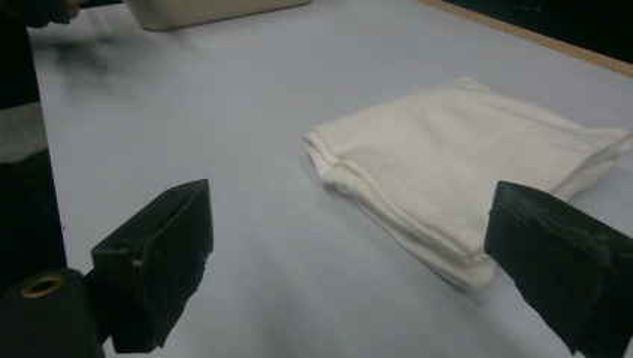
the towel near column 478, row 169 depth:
7 inches
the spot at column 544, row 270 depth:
3 inches
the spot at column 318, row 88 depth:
12 inches
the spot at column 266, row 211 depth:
8 inches
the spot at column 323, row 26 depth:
17 inches
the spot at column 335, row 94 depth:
12 inches
